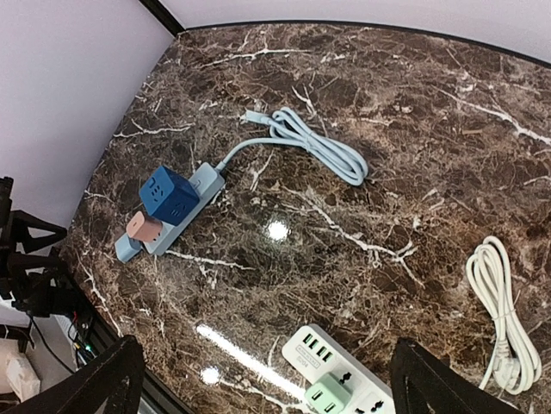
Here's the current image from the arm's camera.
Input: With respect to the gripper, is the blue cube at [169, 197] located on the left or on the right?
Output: Left
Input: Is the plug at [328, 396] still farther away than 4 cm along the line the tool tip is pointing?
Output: Yes
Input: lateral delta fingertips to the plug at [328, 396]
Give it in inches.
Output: 2.3 in to the right
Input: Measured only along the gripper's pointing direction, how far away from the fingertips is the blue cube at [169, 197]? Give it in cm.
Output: Around 29.9 cm
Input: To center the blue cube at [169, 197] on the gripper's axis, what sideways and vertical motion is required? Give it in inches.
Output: 5.4 in to the left; 2.8 in down
